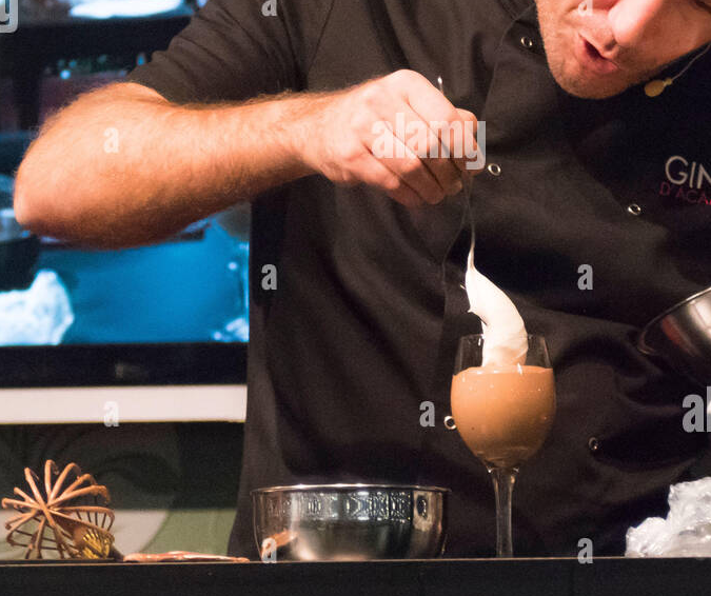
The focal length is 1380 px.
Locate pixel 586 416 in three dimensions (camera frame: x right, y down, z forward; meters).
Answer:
(0.27, 0.14, 1.64)

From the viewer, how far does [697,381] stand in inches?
58.3

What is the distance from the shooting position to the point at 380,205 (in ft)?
5.45

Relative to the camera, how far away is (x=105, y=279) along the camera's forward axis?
2.41 meters

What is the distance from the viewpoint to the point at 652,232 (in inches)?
66.5

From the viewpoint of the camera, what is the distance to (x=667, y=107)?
1.74 metres

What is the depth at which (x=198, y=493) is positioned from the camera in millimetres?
2480

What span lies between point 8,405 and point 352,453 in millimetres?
925

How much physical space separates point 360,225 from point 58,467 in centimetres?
102

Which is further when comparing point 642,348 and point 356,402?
point 356,402

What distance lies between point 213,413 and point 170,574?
5.33 ft

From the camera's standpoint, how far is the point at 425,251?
1646 millimetres

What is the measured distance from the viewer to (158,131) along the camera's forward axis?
54.3 inches

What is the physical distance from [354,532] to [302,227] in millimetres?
740

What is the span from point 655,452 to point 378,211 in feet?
1.46

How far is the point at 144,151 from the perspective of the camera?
138 cm

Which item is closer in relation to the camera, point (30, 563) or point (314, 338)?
point (30, 563)

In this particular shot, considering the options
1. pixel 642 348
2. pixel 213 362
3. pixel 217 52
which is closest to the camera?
pixel 642 348

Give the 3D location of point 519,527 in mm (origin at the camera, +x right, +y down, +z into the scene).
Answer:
(194, 269, 1642)

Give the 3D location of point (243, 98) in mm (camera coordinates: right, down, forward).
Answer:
(-129, -230, 1591)

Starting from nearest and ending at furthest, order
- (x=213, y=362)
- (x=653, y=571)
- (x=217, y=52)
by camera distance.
(x=653, y=571) < (x=217, y=52) < (x=213, y=362)

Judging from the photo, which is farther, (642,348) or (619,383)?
(619,383)

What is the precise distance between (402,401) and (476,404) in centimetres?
45
